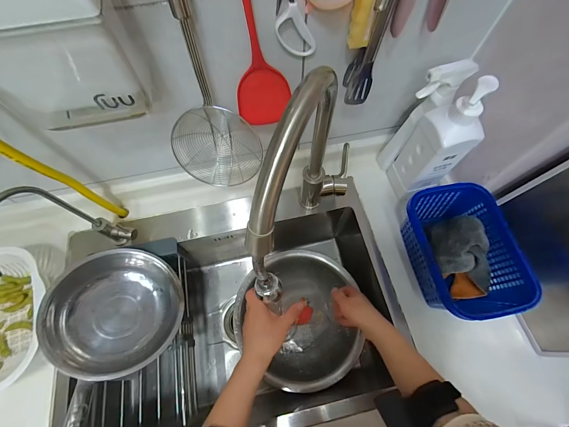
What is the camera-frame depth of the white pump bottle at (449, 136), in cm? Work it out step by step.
Edges: (392, 187), (498, 81)
Real size across the line of sight ~ 27.8 cm
Size in the image = sqrt((498 - 392)**2 + (187 - 81)**2) = 150 px
Focal length ~ 270 px
Depth = focal length * real size / size in the image = 270 * 27.8 / 150 = 50.0 cm
